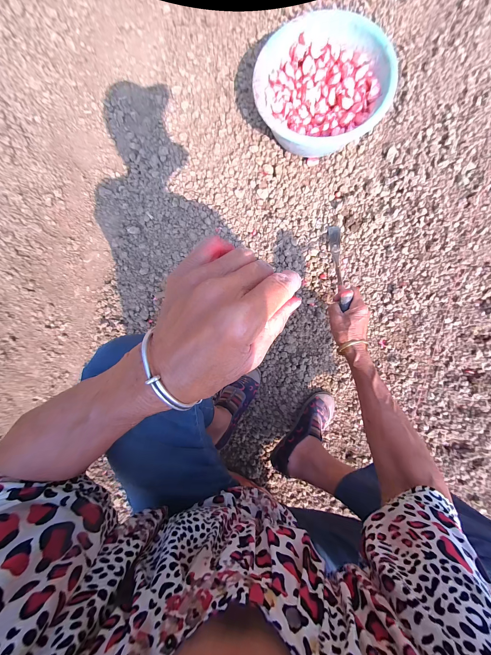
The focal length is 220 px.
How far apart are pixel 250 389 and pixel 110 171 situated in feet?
2.693

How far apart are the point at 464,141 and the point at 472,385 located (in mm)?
651

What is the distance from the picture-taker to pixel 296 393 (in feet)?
2.043

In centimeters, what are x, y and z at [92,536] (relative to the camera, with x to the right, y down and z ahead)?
(-13.9, 19.1, 19.4)

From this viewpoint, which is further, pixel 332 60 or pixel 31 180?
pixel 31 180

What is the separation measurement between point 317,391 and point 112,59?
3.936ft

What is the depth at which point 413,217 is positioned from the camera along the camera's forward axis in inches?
24.44

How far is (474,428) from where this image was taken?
0.588 meters

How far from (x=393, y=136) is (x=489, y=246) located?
392mm

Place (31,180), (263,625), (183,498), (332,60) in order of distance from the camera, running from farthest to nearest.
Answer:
(31,180) > (332,60) > (183,498) > (263,625)

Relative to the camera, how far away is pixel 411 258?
0.618m

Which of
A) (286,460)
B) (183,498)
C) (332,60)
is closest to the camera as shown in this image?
(183,498)

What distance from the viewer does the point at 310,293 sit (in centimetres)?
63.3

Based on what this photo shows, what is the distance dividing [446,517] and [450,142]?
2.813 ft

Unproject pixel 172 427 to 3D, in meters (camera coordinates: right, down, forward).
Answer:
(-0.086, 0.119, 0.256)

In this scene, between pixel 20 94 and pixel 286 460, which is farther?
pixel 20 94

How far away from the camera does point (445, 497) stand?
0.854 feet

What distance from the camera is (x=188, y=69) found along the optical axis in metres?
0.662

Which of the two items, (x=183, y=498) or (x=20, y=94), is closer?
(x=183, y=498)

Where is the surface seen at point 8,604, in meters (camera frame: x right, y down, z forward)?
(-0.153, 0.180, 0.136)

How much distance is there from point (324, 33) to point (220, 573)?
1017 millimetres

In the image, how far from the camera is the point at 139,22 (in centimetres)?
73.6

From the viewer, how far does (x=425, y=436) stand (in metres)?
0.592
